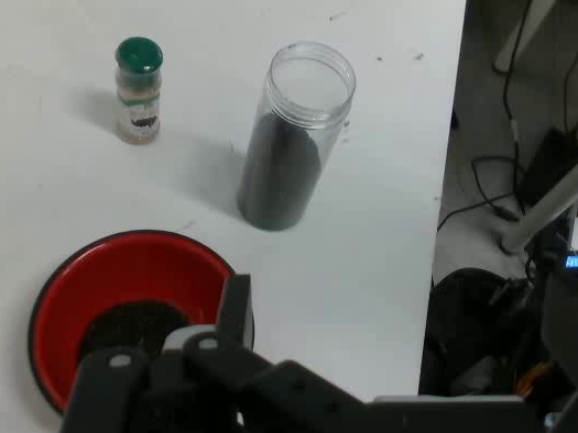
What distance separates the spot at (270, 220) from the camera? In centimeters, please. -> Roughly 58 cm.
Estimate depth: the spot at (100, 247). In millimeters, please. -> It's roughly 496 mm from the lens.
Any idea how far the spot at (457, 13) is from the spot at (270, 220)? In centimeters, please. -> Around 37 cm.
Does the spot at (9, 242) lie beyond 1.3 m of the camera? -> nope
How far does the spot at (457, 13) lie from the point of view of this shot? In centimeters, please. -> About 77 cm from the camera.
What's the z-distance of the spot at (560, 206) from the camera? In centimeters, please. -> Estimated at 112 cm.
